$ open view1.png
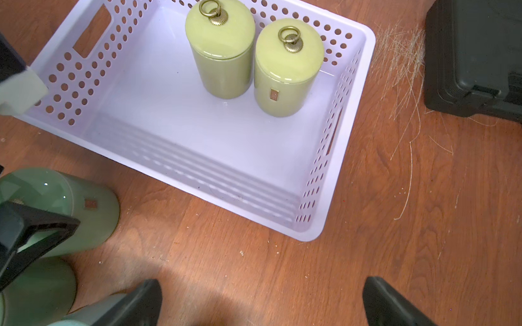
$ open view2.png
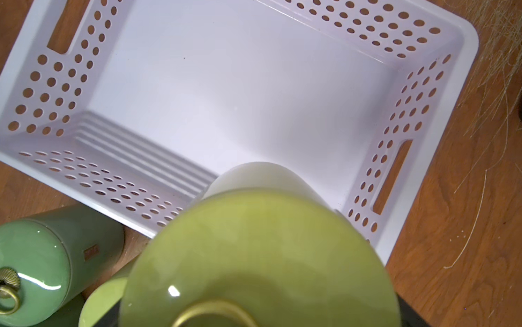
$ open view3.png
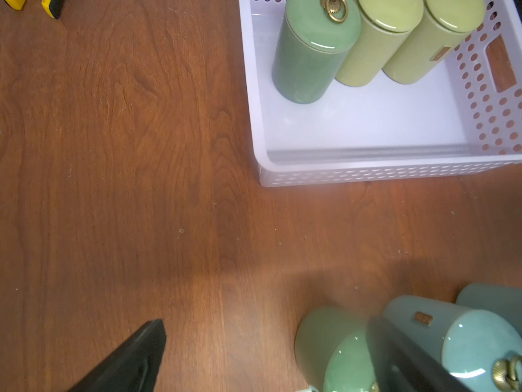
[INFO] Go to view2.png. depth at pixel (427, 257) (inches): 10.6
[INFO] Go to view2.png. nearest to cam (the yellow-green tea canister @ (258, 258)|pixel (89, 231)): yellow-green tea canister @ (258, 258)
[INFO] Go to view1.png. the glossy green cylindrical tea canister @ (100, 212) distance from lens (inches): 9.4
